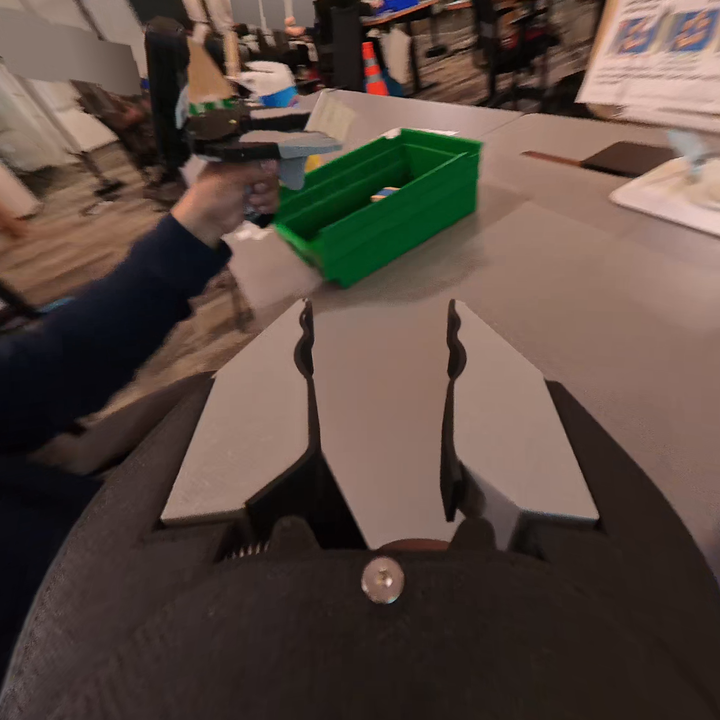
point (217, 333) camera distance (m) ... 1.90
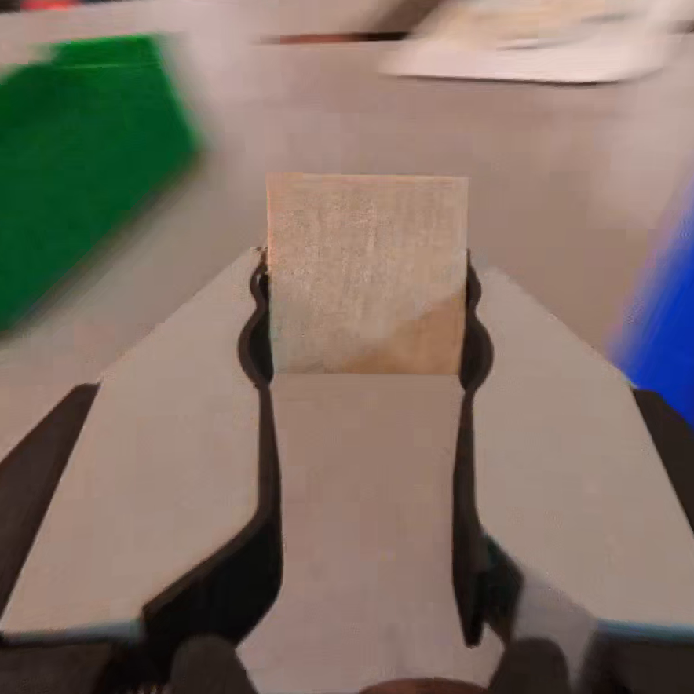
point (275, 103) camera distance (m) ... 0.61
